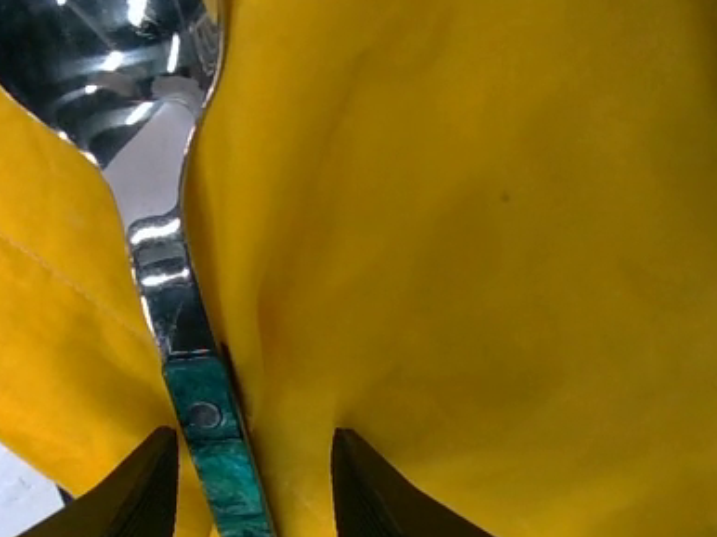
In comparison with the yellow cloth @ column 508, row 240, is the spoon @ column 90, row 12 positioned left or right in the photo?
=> left
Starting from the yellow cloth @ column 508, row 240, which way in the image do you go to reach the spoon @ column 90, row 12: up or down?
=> up
